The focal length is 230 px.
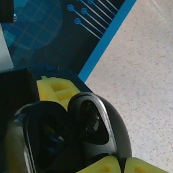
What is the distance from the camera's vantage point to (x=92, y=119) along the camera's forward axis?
8.9cm

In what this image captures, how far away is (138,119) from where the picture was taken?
0.45 meters

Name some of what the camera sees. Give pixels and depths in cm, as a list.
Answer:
- open black case [87, 124]: 9.1 cm

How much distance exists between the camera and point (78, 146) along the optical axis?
93 mm

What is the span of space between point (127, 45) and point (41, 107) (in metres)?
0.54

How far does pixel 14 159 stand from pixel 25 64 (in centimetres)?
60.9

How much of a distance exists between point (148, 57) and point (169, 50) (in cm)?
5.3

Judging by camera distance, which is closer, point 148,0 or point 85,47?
point 148,0

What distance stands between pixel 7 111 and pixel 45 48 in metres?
0.55

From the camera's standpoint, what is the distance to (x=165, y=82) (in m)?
0.44

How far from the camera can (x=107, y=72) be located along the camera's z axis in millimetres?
614

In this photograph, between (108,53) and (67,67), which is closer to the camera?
(108,53)

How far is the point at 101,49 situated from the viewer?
2.314ft

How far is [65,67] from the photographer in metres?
0.72

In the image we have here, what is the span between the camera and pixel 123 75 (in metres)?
0.56

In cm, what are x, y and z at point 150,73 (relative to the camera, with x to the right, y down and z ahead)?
(14.0, -2.9, 48.8)

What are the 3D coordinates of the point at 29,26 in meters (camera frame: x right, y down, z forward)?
(-0.152, -0.164, 0.646)

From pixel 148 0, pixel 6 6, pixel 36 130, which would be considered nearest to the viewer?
pixel 36 130
